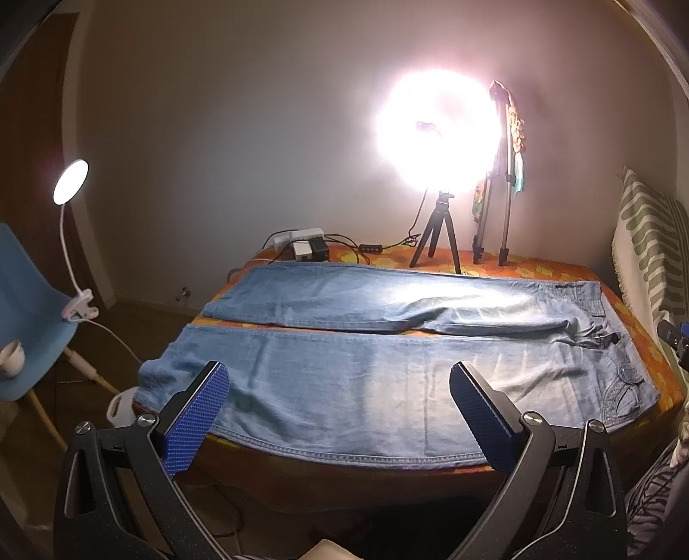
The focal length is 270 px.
**Question:** Which is closer: the spot at <548, 333>, the spot at <457, 278>?
**Answer:** The spot at <548, 333>.

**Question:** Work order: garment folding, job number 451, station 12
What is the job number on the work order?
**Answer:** The job number is 451.

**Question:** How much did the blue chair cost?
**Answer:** I can't tell the chair's price from the photo.

**Question:** Order the spot at <328, 132> and the spot at <275, 455> by distance to the camera: which is closest?
**Answer:** The spot at <275, 455>.

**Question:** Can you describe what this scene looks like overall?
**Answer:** A pair of light blue jeans is laid out flat on a table covered with an orange patterned cloth, with two gripper jaws in the foreground. A very bright light glows behind the table near some tripods, and a smaller lamp is clipped to a blue chair on the left. A cushion with a green and white pattern leans on the right side.

**Question:** When you look at this picture and think about how far things are from the camera, which would you say is nearer, the spot at <199, 217> or the orange flowered cloth seen at <560, 269>?
**Answer:** The orange flowered cloth seen at <560, 269>.

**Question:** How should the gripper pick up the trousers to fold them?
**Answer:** Pinch the fabric gently at an edge, such as a leg hem, then lift slowly and fold it over without dragging the cloth beneath.

